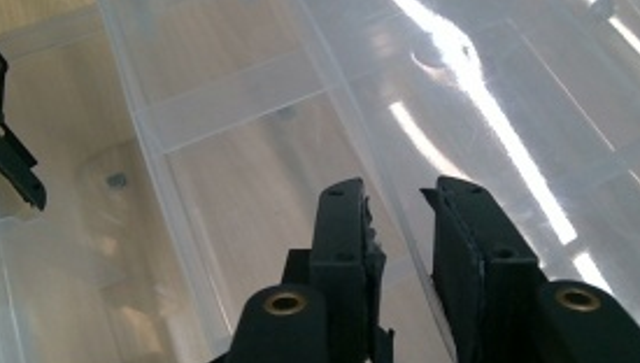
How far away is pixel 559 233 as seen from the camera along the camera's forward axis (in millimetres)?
288

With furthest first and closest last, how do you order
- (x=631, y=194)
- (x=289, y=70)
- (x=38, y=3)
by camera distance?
(x=38, y=3), (x=289, y=70), (x=631, y=194)

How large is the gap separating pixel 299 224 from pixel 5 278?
153 mm

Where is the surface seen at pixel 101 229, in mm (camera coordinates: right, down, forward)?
(-135, 30, 324)

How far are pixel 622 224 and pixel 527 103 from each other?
9.6 centimetres

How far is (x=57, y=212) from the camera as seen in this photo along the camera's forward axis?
0.332 m

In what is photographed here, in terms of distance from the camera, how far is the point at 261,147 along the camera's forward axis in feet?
1.116

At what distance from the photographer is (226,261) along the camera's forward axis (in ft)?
1.012

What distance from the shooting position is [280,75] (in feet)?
1.190

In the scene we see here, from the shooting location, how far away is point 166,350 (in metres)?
0.288

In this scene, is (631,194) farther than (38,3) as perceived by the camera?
No

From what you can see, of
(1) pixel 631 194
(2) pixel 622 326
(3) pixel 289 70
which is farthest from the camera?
(3) pixel 289 70

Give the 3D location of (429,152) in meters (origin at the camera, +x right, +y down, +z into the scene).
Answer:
(0.070, -0.019, 0.320)

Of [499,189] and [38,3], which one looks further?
[38,3]

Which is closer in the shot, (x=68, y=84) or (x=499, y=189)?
(x=499, y=189)

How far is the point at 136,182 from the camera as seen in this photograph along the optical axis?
337 millimetres

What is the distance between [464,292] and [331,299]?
0.022 metres

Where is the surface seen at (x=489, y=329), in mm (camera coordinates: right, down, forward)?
(25, 22, 74)

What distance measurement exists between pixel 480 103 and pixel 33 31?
0.846 feet

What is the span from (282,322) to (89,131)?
33.3 centimetres

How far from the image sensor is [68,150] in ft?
1.156

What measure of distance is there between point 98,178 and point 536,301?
32.4 cm

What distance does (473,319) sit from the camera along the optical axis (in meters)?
0.075
